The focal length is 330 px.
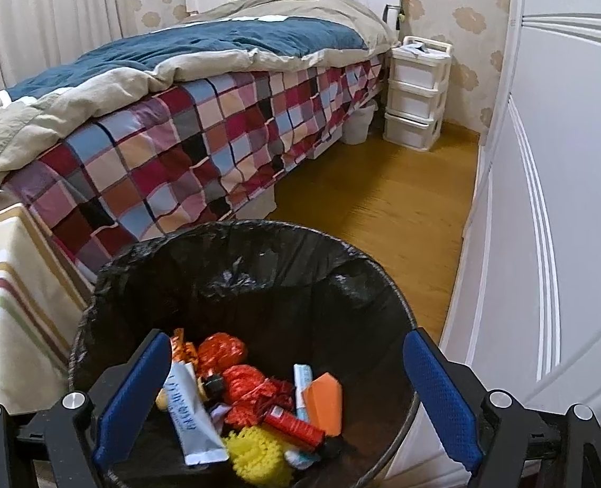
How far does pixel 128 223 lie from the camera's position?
52.7 cm

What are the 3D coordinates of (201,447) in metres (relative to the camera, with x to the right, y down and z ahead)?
(-0.079, 0.166, 0.219)

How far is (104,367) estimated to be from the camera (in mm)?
224

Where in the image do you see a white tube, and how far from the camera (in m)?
(190,416), 0.220 m

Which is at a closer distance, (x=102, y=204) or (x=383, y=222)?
(x=102, y=204)

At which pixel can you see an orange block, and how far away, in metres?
(325, 400), 0.254 metres

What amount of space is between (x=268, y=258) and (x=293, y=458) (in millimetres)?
187

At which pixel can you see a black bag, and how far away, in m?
(234, 254), 0.318 m

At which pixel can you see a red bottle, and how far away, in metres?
(296,425), 0.224 metres

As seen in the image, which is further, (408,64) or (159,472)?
(408,64)

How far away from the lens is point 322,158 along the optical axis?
151.2 centimetres

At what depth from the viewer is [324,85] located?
1024 mm

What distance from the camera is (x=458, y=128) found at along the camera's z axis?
1.695 metres

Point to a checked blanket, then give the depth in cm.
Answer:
[192, 155], 62.3 cm

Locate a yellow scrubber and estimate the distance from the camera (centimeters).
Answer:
[258,454], 21.8 centimeters

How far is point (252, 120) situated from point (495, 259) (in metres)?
0.628

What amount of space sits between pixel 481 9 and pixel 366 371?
1883 millimetres

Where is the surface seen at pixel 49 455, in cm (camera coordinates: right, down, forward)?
(-5.4, 4.6, 4.3)

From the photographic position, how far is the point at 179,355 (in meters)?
0.283

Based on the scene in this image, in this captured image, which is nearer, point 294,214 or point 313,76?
point 313,76

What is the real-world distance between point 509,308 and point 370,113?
137.3cm

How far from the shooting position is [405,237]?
1.132 metres

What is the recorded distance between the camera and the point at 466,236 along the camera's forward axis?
103.8 cm
